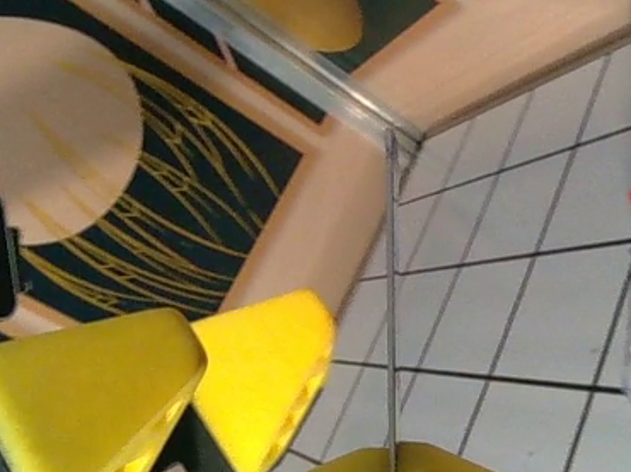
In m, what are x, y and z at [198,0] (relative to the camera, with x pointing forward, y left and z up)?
(0.820, 0.138, 0.282)

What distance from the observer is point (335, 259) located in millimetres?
860

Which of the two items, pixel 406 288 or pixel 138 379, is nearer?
pixel 138 379

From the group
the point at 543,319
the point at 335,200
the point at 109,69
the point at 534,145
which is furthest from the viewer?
the point at 335,200

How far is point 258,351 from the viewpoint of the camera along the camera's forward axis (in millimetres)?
208

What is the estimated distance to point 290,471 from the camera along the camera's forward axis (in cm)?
66.6

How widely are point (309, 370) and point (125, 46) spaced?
688 millimetres

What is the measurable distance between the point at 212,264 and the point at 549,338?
1.529 ft

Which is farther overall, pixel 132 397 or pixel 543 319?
pixel 543 319

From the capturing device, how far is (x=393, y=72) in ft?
2.641

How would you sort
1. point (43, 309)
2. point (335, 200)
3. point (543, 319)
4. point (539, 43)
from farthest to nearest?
point (335, 200)
point (43, 309)
point (539, 43)
point (543, 319)

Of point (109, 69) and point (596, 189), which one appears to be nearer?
point (596, 189)

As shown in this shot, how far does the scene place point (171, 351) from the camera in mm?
130

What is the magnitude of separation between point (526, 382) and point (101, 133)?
55.6 centimetres

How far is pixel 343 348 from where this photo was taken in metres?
0.712

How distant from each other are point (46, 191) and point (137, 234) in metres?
0.104

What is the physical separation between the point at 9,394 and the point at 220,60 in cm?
76.4

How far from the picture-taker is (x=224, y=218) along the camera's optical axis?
817 mm

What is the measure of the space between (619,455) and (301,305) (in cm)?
22.6

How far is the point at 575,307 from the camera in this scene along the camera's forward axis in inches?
16.64

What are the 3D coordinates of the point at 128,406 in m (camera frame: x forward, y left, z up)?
(0.123, 0.033, -0.030)

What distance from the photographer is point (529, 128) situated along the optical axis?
608 millimetres

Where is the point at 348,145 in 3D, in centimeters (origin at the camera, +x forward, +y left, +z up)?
(89.0, -4.5, 11.9)
